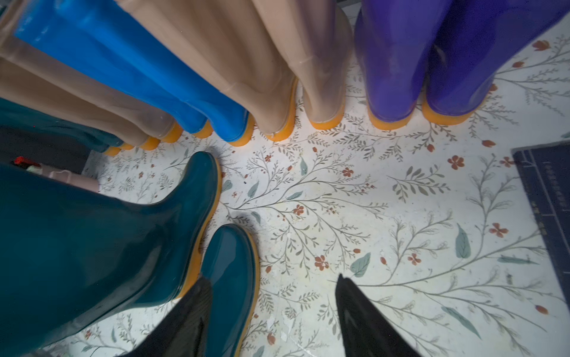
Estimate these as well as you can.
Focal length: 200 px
1. Which way should I push the glossy purple rubber boot at (487,29) to get it closer to the corner beige boot at (214,32): left or right, from the camera's view?
left
2. Suppose a robot drags the glossy purple rubber boot at (487,29) a little to the left. Relative to the image, is that away from the centre or toward the centre?
toward the centre
3. If the corner beige boot at (214,32) stays put and the dark teal glossy rubber boot at (96,254) is nudged so they touch, which way is the dark teal glossy rubber boot at (96,254) nudged, right or left, as the camera sees it?
right
4. To move the dark teal glossy rubber boot at (96,254) toward the middle of the image, do I slide it right or left?
right
